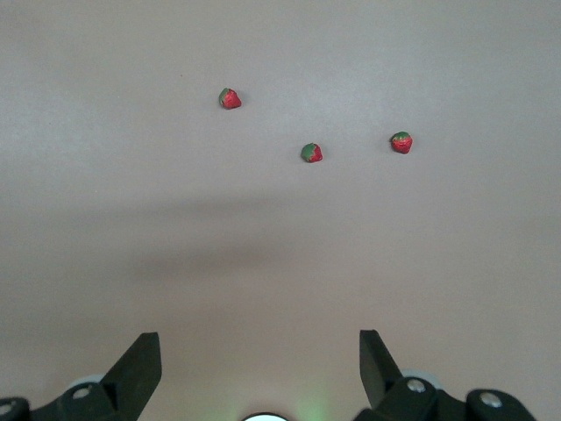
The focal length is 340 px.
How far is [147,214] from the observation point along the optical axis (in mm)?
621

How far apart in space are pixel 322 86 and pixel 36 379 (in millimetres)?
792

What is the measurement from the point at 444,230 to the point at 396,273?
0.118m

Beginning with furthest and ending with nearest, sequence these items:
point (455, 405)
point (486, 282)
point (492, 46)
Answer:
point (486, 282) → point (492, 46) → point (455, 405)

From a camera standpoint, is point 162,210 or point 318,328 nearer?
point 162,210

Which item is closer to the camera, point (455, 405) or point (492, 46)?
point (455, 405)

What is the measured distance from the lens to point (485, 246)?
62.7 cm

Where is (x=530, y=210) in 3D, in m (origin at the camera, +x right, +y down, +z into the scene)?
(0.451, -0.002, 0.611)

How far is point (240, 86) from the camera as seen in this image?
0.575 metres

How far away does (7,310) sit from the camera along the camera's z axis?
65.6cm

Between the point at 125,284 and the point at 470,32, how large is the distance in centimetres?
75.4

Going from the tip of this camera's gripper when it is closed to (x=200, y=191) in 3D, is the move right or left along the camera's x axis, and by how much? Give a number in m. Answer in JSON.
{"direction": "left", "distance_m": 0.138}

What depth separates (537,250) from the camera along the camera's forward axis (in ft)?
2.055

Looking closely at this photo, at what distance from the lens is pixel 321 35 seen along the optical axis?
558 mm

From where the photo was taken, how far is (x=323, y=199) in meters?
0.614

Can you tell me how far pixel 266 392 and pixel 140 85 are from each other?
2.081ft

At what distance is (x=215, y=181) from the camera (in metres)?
0.609

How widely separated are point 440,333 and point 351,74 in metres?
0.518

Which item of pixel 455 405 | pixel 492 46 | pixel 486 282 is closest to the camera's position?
pixel 455 405

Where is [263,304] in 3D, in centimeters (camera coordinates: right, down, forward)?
(-3.7, 17.9, 65.4)

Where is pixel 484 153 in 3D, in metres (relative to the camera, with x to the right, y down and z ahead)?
(0.355, -0.104, 0.592)

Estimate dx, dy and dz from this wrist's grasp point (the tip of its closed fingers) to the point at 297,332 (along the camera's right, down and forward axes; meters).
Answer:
(0.040, 0.178, 0.501)

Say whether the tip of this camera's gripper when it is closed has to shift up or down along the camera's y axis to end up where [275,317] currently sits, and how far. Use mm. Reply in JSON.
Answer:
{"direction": "down", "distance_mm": 145}

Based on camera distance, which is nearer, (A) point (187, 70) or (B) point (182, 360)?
(A) point (187, 70)

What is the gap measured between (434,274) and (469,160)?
0.218 meters

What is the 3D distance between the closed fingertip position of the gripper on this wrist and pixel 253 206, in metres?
0.461

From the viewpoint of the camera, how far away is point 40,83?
1.890 ft
